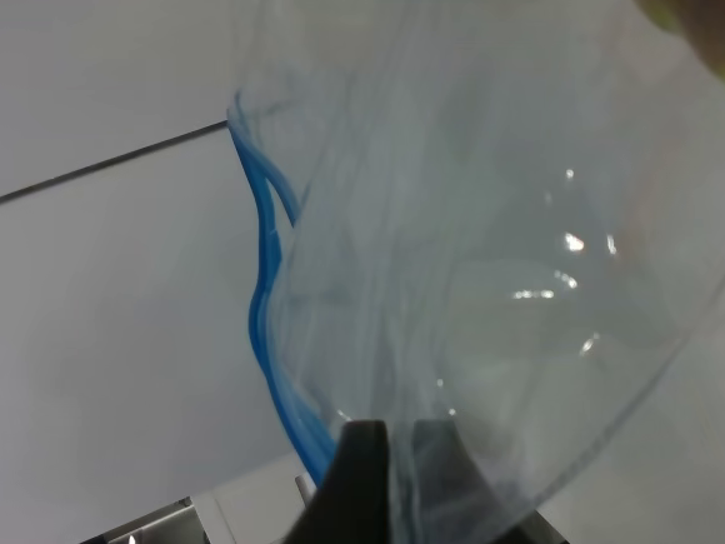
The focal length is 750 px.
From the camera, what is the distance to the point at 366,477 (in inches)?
3.81

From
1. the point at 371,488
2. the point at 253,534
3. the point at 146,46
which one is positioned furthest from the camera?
the point at 253,534

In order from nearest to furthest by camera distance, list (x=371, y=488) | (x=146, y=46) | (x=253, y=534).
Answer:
(x=371, y=488) → (x=146, y=46) → (x=253, y=534)

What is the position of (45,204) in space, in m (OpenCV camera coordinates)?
(-0.272, -0.058, 0.657)

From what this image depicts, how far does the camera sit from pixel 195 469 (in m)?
0.802

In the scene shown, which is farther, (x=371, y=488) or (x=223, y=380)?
(x=223, y=380)

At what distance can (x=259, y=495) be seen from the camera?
120.6 centimetres

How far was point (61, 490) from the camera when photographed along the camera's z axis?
0.770 m

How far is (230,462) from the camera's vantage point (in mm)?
810

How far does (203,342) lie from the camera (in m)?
0.750

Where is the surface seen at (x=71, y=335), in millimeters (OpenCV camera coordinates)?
(-271, 60, 710)

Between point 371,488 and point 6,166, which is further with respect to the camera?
point 6,166

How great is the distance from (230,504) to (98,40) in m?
0.810

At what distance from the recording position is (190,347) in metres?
0.749

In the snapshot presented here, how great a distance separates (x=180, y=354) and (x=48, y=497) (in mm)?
201

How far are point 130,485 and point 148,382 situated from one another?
12.4 centimetres

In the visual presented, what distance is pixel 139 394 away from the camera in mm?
753

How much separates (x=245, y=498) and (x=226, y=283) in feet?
1.928

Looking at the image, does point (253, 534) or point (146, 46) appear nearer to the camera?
point (146, 46)

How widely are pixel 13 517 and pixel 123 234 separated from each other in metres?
0.322

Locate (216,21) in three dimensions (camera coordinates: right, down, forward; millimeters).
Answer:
(-119, -204, 624)

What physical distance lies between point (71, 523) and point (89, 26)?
495mm

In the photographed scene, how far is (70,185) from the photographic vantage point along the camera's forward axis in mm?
655
